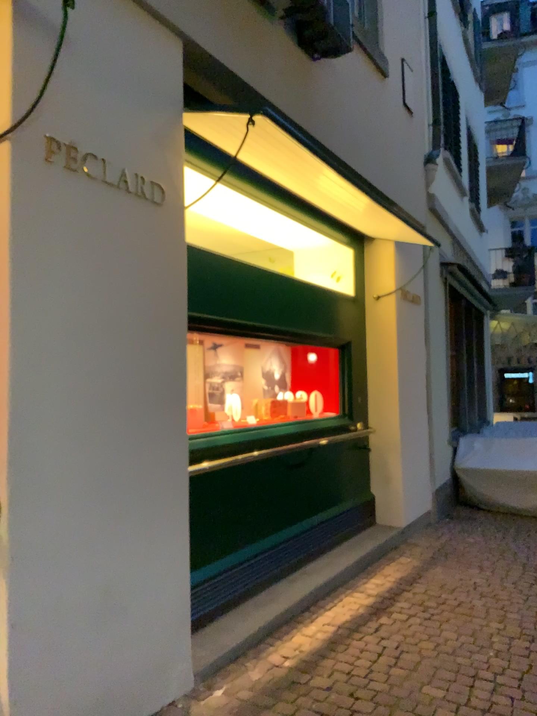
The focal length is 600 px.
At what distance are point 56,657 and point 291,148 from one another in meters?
2.62

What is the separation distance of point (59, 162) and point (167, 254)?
689mm

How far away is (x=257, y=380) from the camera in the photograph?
4.84m

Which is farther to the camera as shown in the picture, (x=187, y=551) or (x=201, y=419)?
(x=201, y=419)

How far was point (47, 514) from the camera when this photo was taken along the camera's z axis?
2160mm

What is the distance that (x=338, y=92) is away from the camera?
15.1ft

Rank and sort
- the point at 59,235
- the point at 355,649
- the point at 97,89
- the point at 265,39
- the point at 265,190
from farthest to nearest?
the point at 265,190 → the point at 265,39 → the point at 355,649 → the point at 97,89 → the point at 59,235

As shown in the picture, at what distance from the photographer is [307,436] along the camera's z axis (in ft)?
15.6

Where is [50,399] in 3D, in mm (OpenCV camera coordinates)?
(-795, 182, 2195)

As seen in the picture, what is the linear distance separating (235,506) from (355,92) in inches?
133

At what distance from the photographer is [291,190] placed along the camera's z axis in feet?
13.5

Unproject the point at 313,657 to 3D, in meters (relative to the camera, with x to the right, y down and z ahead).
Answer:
(0.24, 1.60, 3.12)

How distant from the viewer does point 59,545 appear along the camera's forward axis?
2195 millimetres

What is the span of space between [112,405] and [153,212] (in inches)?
35.9

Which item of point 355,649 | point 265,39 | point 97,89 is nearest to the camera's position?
point 97,89

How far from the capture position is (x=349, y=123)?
4.75 m

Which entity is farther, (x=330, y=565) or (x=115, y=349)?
(x=330, y=565)

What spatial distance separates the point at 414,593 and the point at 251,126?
3.17 meters

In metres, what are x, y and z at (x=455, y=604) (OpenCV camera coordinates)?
(1.23, 1.66, 3.92)

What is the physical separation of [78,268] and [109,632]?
1.45 m

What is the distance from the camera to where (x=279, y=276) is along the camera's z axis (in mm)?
4414

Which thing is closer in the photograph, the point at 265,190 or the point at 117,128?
the point at 117,128

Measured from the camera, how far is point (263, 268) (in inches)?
165
